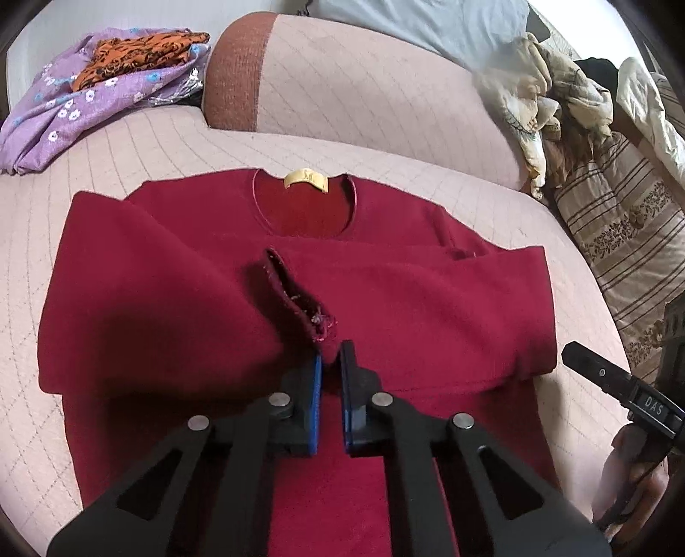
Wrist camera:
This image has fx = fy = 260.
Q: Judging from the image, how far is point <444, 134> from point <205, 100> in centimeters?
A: 42.3 centimeters
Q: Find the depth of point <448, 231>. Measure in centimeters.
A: 26.0 centimeters
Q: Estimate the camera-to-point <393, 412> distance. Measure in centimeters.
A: 7.1 centimeters
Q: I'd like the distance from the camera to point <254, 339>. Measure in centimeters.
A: 12.8 centimeters
